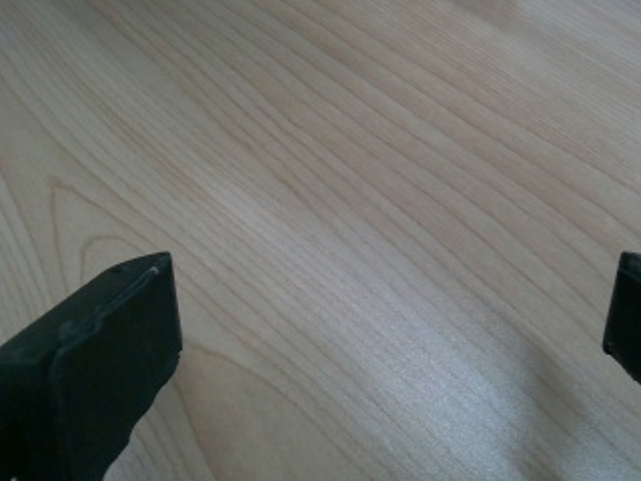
**Question:** Guess how far point (79, 337) is from the lens. Report lengths in centimeters. No need to be exact.
**Answer:** 6cm.

**Question:** Guess how far point (549, 225) is from the lens. Report lengths in centimeters. No need to be exact.
**Answer:** 13cm.

**Question:** Guess how far point (309, 135) is from the lens. Report lengths in centimeters. No need to be exact.
**Answer:** 16cm.

**Question:** Guess how far point (547, 253) is from the lens. Report lengths in centimeters. No need to be exact.
**Answer:** 13cm.

**Question:** Guess how far point (555, 245) is from the lens. Report lengths in centimeters. No need to be exact.
**Answer:** 13cm.

**Question:** Guess how far point (559, 155) is from the lens. Report lengths in centimeters. No need to be exact.
**Answer:** 14cm.

